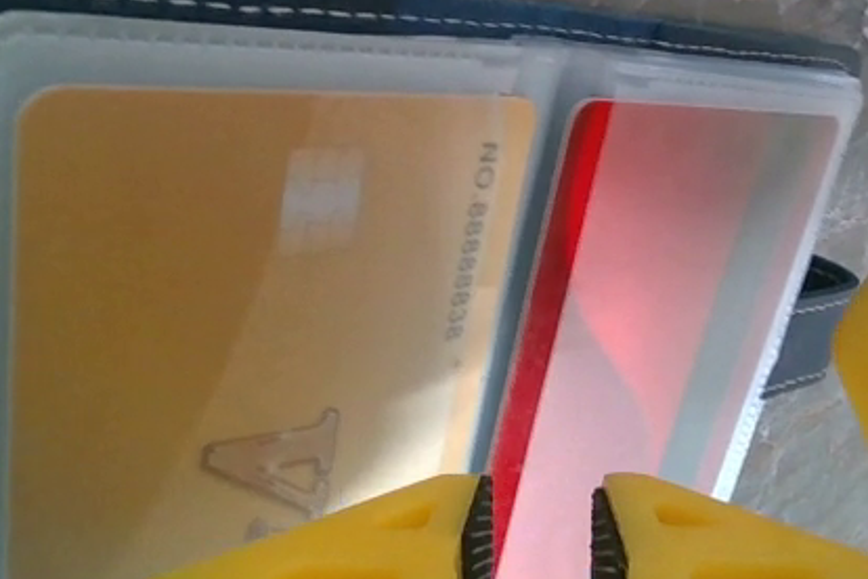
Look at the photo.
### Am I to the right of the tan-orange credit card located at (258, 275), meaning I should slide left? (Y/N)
Y.

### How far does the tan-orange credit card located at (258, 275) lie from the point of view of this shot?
I'd estimate 79 millimeters.

